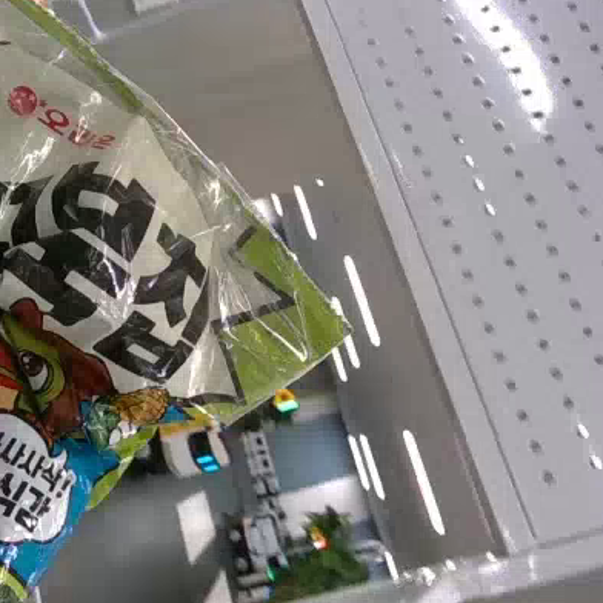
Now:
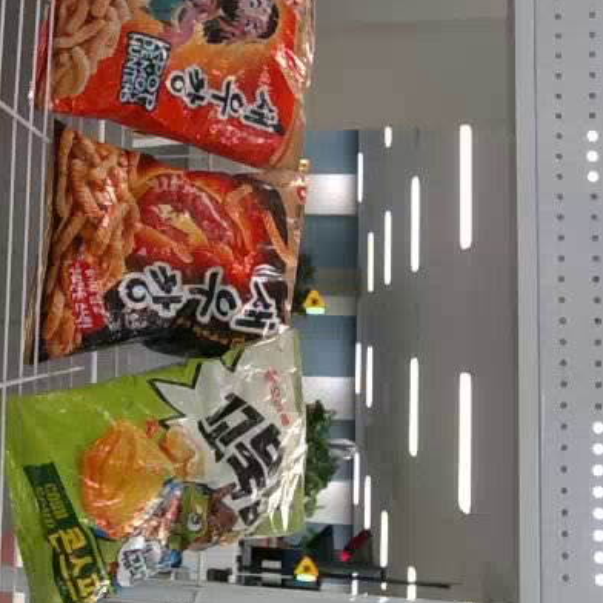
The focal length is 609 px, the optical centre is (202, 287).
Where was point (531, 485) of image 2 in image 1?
[454, 361]
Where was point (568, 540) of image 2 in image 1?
[531, 422]
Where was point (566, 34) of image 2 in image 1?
out of view
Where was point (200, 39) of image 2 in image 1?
out of view
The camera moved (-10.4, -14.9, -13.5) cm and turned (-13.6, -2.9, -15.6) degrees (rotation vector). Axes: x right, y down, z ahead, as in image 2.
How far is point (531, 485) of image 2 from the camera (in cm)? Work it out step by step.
In image 1: (454, 361)
Lens distortion: small
Corrected for the turn = (454, 361) rotated by (13.6, 2.9, 15.6) degrees = (477, 288)
Shift in y = 288 - 485 = -197 px
Pixels from centre = 288 - 287 = 1 px
Depth = (focal length * move down - pixels from centre * move ahead) / shift = (609 * (-14.9) - 1 * (-13.5)) / (-197) = (-9074.1 - (-13.5)) / (-197) = -9060.6 / (-197) = 46.0 cm
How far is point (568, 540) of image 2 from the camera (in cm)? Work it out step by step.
In image 1: (531, 422)
Lens distortion: small
Corrected for the turn = (531, 422) rotated by (13.6, 2.9, 15.6) degrees = (528, 365)
Shift in y = 365 - 540 = -175 px
Pixels from centre = 365 - 287 = 78 px
Depth = (focal length * move down - pixels from centre * move ahead) / shift = (609 * (-14.9) - 78 * (-13.5)) / (-175) = (-9074.1 - (-1053)) / (-175) = -8021.1 / (-175) = 45.8 cm
